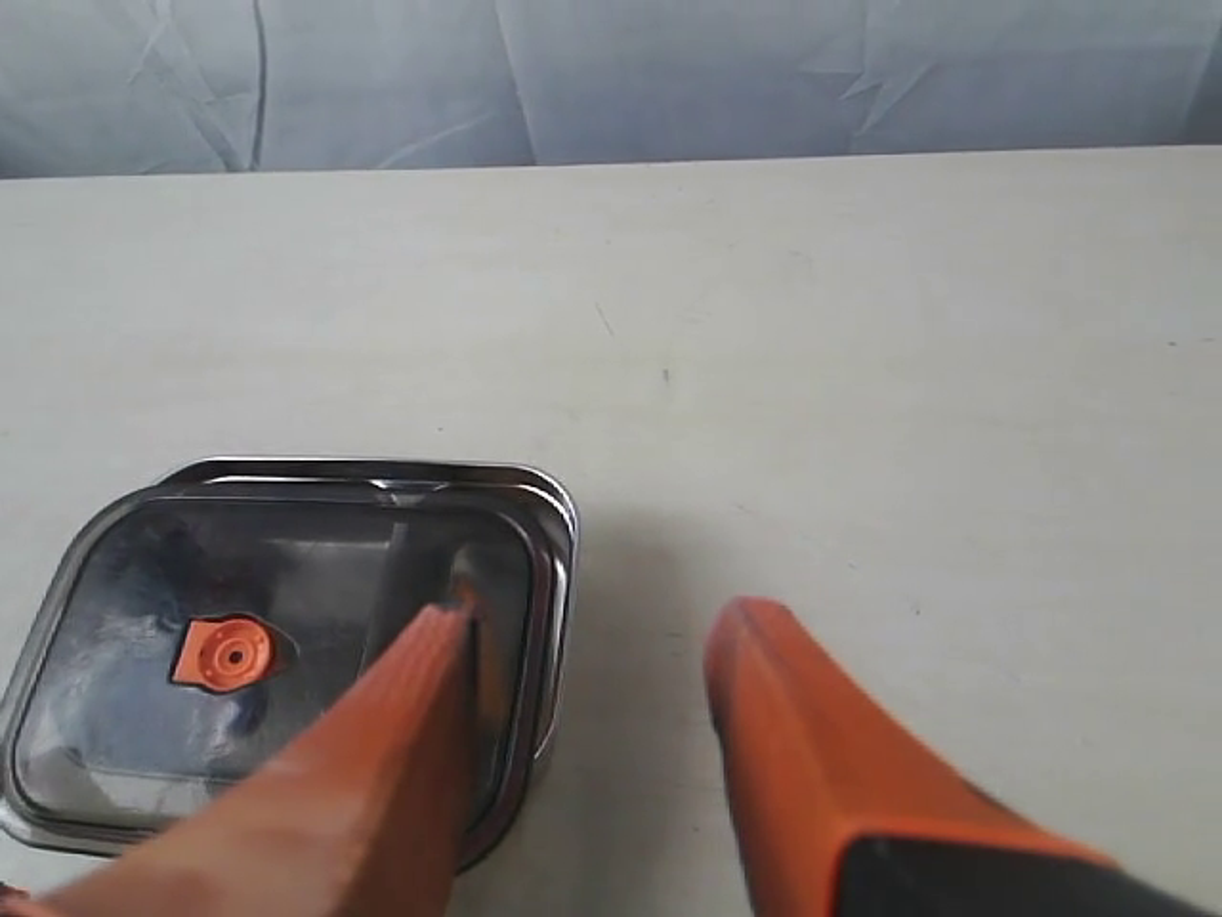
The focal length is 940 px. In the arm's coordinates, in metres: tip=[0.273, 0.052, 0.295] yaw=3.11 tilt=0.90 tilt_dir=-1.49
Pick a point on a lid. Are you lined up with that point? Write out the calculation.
Lid: at (222, 600)
Where the gripper would land if lowered vertically: (697, 890)
Error right in the picture ≈ -0.199 m
Error up in the picture ≈ 0.109 m
Picture right, in the arm's axes = (cos(yaw), sin(yaw)) = (cos(3.11), sin(3.11)) = (-1.000, 0.032)
Picture up, in the arm's axes = (-sin(yaw), cos(yaw)) = (-0.032, -1.000)
Move = error right × picture right + error up × picture up = -0.199 × (-1.000, 0.032) + 0.109 × (-0.032, -1.000) = (0.196, -0.115) m
Target = tip + move = (0.273, 0.052) + (0.196, -0.115) = (0.469, -0.063) m
Length of the move = √(0.196² + (-0.115)²) = 0.227 m
Lined up (within 0.02 m)? 0.227 ≥ 0.02, so no
